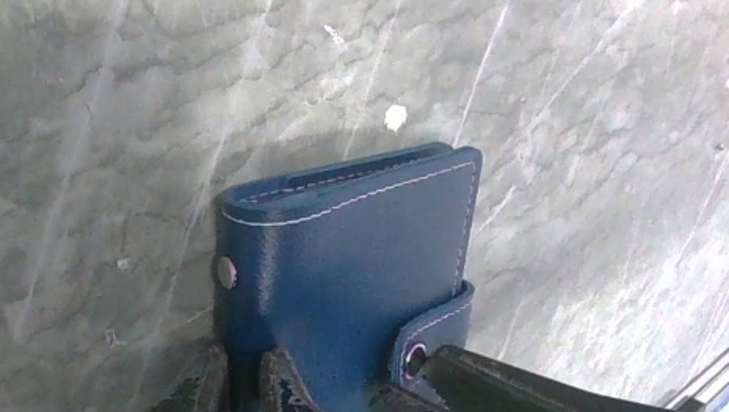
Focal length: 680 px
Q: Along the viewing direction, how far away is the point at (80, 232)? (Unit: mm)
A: 114 mm
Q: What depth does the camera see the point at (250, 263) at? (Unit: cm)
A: 13 cm
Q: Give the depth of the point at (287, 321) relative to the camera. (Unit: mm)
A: 141 mm
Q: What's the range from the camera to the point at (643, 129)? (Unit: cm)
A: 28 cm
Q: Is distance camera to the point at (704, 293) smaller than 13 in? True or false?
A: false
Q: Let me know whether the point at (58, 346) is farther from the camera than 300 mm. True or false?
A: false
